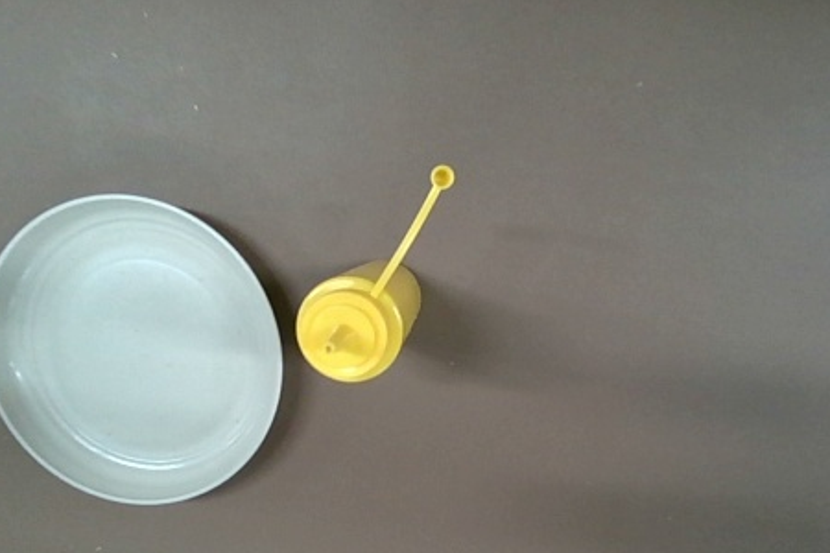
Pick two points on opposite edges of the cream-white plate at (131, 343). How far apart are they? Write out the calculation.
Actual span ≈ 19.7 cm
Opposite edges: (130, 196), (130, 502)
Span in the image = 502 − 196 = 306 px
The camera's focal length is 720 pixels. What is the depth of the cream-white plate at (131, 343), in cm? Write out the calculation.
Depth = focal length × actual span ÷ span in the image = 720 × 19.7 ÷ 306 = 46.4 cm
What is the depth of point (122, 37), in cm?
43.0
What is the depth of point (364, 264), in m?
0.445
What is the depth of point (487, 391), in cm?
45.5
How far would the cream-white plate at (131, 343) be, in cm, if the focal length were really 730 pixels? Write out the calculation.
Depth = focal length × actual span ÷ span in the image = 730 × 19.7 ÷ 306 = 47.0 cm
